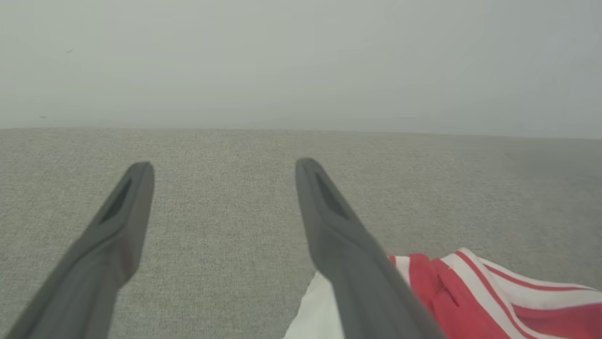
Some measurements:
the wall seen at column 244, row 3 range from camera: 0.483 m.
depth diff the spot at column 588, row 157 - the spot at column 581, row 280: 0.188 m.
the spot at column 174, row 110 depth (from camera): 0.551 m.
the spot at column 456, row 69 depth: 0.612 m.
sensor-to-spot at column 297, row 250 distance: 0.268 m.
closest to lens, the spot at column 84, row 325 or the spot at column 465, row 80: The spot at column 84, row 325.
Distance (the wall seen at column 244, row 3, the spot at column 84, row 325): 0.499 m.
